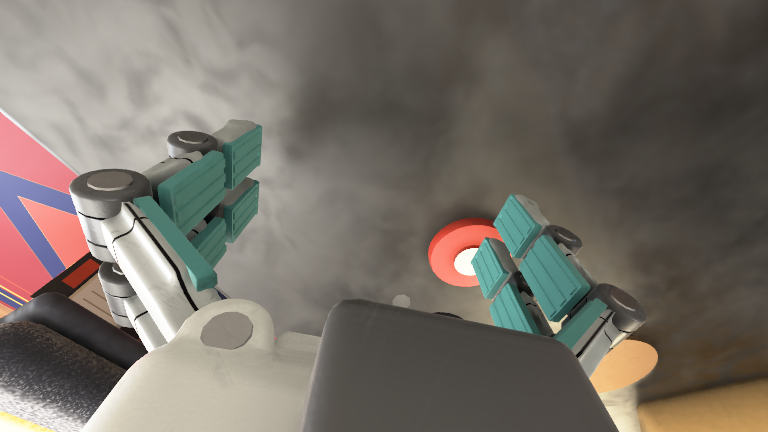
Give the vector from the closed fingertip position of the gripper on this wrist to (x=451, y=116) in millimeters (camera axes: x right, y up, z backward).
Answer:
(37, 45, -4)

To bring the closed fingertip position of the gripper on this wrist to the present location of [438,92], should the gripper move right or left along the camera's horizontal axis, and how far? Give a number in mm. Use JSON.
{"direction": "right", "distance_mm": 29}

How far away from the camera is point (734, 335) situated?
24.9cm

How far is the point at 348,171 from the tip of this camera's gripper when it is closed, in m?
0.035

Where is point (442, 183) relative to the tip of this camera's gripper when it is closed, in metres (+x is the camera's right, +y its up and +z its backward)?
(0.037, 0.013, -0.025)

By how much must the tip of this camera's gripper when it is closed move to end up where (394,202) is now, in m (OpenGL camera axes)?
(0.008, 0.002, -0.033)

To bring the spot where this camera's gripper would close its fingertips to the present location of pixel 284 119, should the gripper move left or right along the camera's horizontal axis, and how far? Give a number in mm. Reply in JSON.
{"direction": "left", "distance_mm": 51}

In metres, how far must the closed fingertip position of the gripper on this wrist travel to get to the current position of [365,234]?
0.051

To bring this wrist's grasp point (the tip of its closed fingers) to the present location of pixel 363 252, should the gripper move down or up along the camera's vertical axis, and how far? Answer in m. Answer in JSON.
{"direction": "down", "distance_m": 0.032}

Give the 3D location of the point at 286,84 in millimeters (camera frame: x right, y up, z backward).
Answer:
(-49, 66, -146)

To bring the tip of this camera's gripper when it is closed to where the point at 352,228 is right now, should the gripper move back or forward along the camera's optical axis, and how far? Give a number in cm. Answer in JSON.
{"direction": "forward", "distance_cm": 4.4}

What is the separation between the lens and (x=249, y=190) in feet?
0.442

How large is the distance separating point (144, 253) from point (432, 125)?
0.439 feet

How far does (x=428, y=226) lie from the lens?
0.192 meters

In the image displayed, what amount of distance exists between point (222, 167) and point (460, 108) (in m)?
0.115

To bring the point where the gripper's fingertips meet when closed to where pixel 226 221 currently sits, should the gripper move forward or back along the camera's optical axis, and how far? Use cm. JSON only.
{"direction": "back", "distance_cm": 2.6}

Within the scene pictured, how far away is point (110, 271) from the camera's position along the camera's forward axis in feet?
0.271

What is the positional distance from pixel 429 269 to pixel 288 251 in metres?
0.101

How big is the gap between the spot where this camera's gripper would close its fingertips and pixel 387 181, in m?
0.029

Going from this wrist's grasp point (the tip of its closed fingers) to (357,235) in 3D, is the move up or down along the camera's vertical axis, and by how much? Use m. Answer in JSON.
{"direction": "down", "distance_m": 0.020}
